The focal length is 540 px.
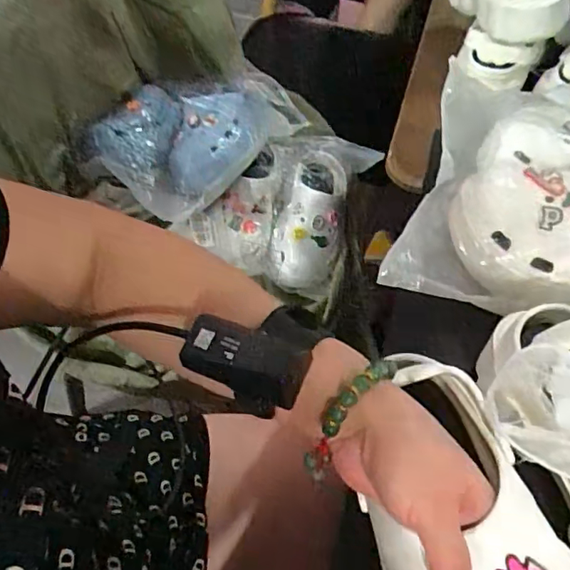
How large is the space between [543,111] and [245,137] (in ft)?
1.467

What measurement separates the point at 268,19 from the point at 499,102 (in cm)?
81.9

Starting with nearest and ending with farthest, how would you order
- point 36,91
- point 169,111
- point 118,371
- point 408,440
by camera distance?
point 408,440 < point 118,371 < point 36,91 < point 169,111

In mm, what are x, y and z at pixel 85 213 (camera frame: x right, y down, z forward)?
(-133, -48, 359)

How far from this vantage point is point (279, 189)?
84.9 centimetres

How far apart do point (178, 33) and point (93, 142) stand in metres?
0.248

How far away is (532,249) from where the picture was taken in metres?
0.452

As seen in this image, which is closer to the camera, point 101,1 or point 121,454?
point 121,454

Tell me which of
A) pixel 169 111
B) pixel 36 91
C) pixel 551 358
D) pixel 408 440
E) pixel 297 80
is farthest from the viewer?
pixel 297 80

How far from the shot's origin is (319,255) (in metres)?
0.868

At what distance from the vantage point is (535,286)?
1.524 feet

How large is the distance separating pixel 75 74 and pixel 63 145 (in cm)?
10.4

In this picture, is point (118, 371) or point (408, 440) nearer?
point (408, 440)

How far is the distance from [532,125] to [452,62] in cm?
13.2

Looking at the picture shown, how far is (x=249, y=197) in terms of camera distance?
853 mm

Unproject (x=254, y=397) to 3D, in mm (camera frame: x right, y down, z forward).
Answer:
(-17, 63, 300)

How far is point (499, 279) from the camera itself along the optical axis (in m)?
0.469

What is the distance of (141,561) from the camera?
452mm

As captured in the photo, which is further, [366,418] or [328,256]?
[328,256]

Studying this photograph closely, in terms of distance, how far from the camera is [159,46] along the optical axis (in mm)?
885

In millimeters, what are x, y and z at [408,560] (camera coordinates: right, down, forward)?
(71, 157, 308)

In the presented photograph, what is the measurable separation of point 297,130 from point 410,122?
0.206 meters

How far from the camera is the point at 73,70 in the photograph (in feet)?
2.572
